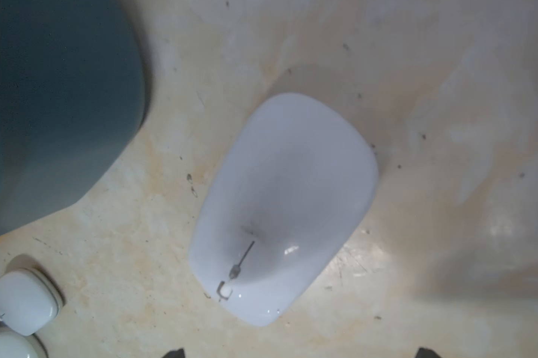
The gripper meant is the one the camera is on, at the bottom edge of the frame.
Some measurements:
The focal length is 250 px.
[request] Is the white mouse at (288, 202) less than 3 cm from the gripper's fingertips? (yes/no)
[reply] no
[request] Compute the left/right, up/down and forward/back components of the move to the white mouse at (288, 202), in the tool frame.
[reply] left by 0.6 cm, up by 4.5 cm and forward by 2.9 cm
